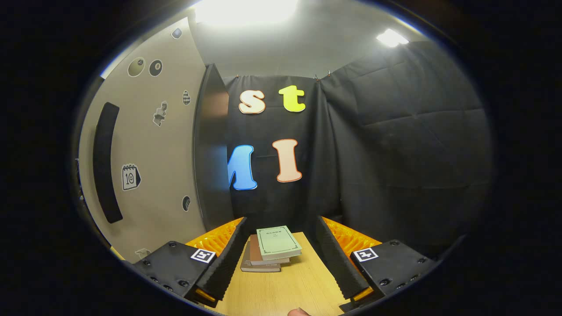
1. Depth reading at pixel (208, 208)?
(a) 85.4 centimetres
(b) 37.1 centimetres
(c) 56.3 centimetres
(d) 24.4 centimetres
b
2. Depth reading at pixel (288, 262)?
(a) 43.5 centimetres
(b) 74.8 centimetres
a
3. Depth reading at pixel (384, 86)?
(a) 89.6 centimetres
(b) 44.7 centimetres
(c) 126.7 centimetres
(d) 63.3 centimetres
b
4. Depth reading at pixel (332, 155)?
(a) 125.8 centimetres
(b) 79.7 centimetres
b
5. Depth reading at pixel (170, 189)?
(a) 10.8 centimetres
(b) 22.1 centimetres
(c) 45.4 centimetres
b
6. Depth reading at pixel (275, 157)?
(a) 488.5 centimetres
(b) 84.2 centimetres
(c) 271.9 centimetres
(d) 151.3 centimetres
b
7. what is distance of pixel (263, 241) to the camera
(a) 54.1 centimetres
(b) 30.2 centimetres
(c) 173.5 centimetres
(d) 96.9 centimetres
a
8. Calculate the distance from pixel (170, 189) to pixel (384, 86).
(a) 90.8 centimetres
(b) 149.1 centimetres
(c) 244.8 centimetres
a
